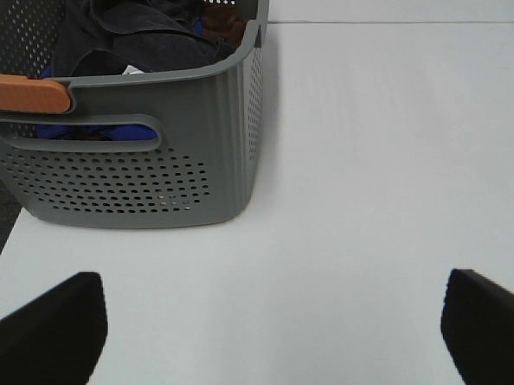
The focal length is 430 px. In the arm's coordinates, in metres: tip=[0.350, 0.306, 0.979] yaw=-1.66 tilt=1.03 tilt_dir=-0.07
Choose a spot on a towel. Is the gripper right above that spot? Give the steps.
Towel: at (143, 29)
Going straight down, the gripper lands: below the picture
Error right in the picture ≈ -0.148 m
Error up in the picture ≈ 0.386 m
Picture right, in the arm's axes = (cos(yaw), sin(yaw)) = (cos(-1.66), sin(-1.66)) = (-0.089, -0.996)
Picture up, in the arm's axes = (-sin(yaw), cos(yaw)) = (0.996, -0.089)
Move = error right * picture right + error up * picture up = -0.148 * (-0.089, -0.996) + 0.386 * (0.996, -0.089) = (0.398, 0.113) m
Target = tip + move = (0.350, 0.306) + (0.398, 0.113) = (0.748, 0.419) m
Distance to move = sqrt(0.398^2 + 0.113^2) = 0.414 m
Lined up (within 0.02 m)? 0.414 >= 0.02, so no
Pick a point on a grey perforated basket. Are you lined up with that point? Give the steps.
Grey perforated basket: at (131, 182)
Going straight down, the gripper lands: below the picture
Error right in the picture ≈ -0.125 m
Error up in the picture ≈ 0.182 m
Picture right, in the arm's axes = (cos(yaw), sin(yaw)) = (cos(-1.66), sin(-1.66)) = (-0.089, -0.996)
Picture up, in the arm's axes = (-sin(yaw), cos(yaw)) = (0.996, -0.089)
Move = error right * picture right + error up * picture up = -0.125 * (-0.089, -0.996) + 0.182 * (0.996, -0.089) = (0.192, 0.108) m
Target = tip + move = (0.350, 0.306) + (0.192, 0.108) = (0.542, 0.414) m
Distance to move = sqrt(0.192^2 + 0.108^2) = 0.220 m
Lined up (within 0.02 m)? 0.220 >= 0.02, so no
